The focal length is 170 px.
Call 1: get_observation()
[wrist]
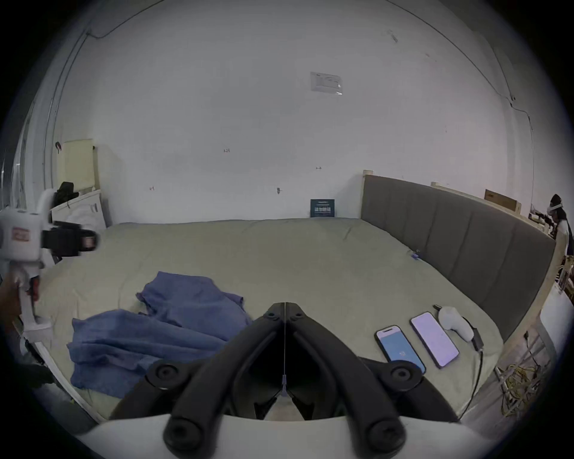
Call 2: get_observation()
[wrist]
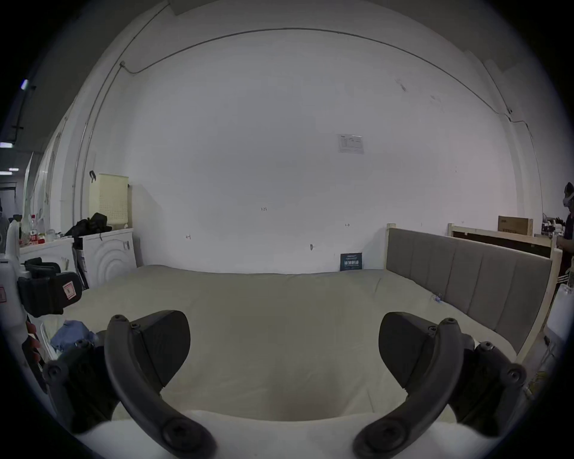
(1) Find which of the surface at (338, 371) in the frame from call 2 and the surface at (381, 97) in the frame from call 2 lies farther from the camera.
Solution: the surface at (381, 97) in the frame from call 2
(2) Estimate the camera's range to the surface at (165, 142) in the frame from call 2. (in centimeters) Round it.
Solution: around 116 centimeters
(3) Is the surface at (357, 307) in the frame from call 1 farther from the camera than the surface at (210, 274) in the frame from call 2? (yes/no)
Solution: no
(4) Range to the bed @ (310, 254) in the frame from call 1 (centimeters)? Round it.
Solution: around 66 centimeters
